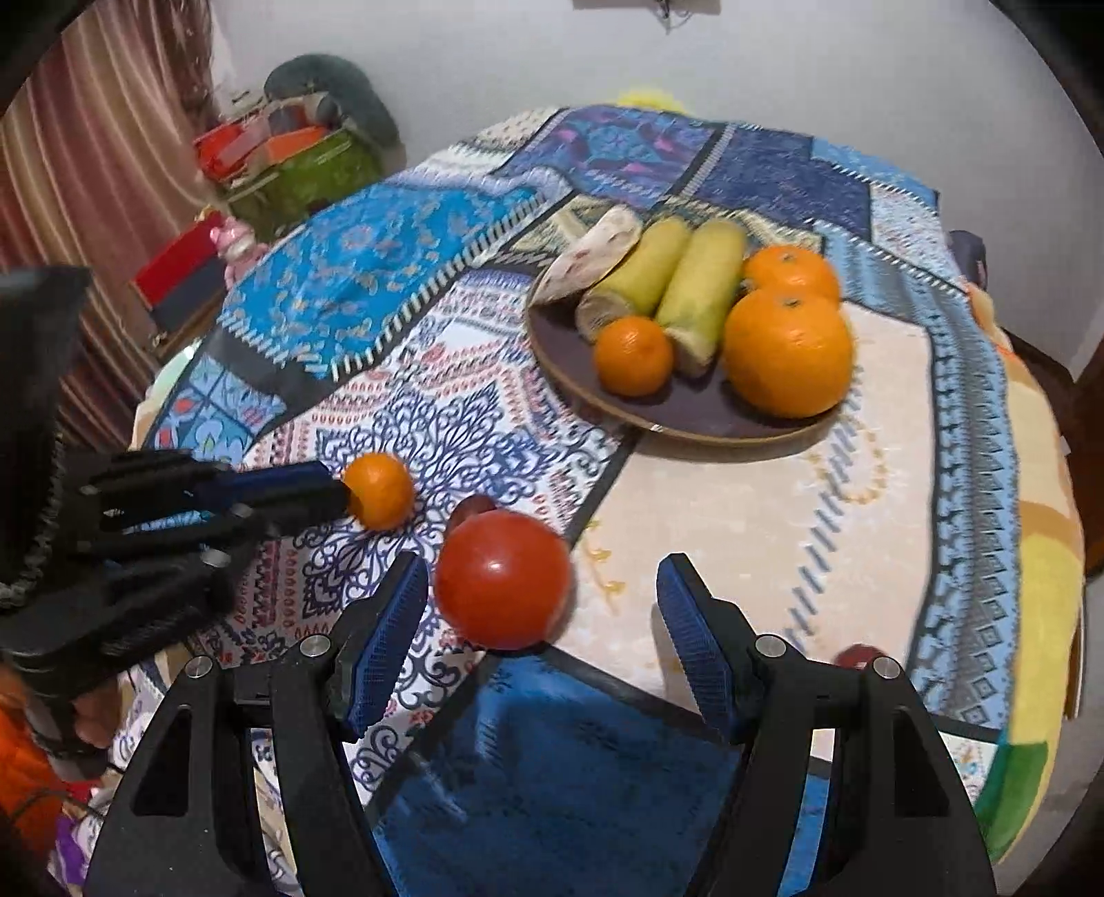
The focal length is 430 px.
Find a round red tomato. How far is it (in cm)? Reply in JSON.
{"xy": [503, 579], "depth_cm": 12.7}
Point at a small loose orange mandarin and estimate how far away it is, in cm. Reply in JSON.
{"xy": [379, 490], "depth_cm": 15.9}
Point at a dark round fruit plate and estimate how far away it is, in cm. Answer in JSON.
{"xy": [697, 413], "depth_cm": 18.9}
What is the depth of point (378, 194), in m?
0.382
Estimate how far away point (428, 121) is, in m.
1.120
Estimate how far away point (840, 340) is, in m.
0.145
